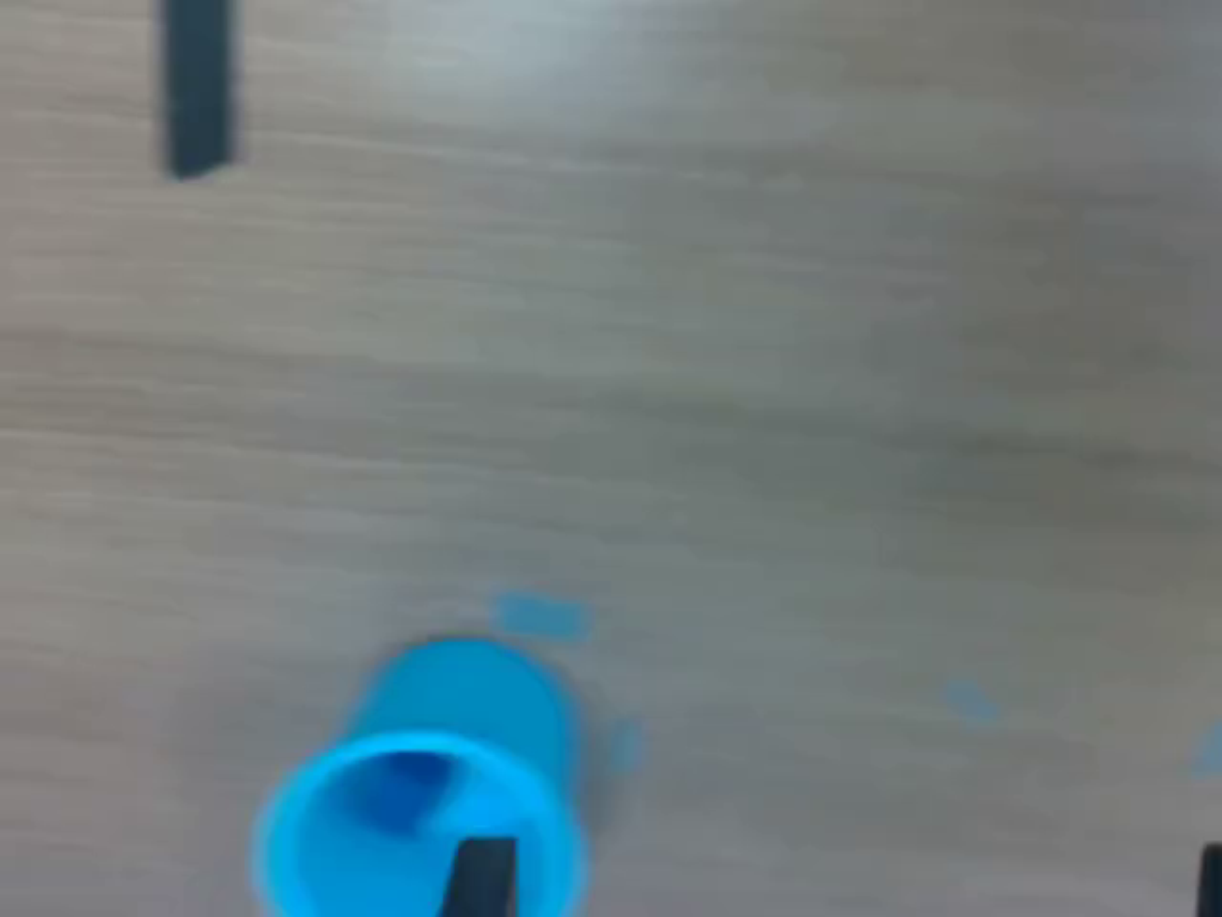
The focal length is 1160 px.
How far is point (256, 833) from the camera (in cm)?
46.7
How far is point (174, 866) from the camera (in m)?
0.475
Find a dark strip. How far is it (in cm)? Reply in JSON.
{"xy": [197, 104], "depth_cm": 35.9}
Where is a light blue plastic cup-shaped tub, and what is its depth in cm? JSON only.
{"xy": [461, 746], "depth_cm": 35.6}
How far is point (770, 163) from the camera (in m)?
0.356
